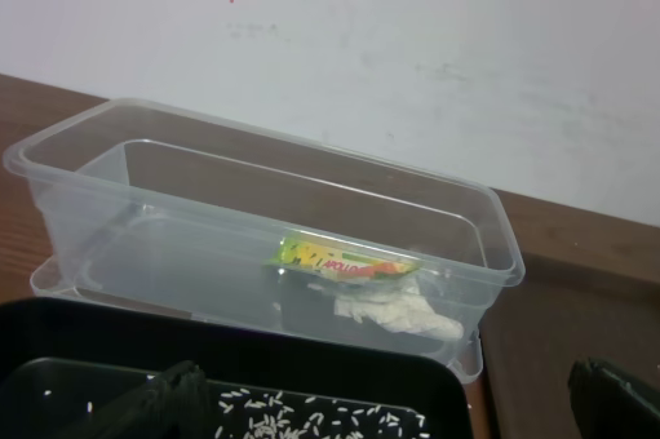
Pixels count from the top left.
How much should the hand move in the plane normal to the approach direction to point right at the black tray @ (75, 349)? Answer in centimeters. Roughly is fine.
left by 18 centimeters, then down by 10 centimeters
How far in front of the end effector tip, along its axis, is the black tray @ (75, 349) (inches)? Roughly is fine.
5 inches
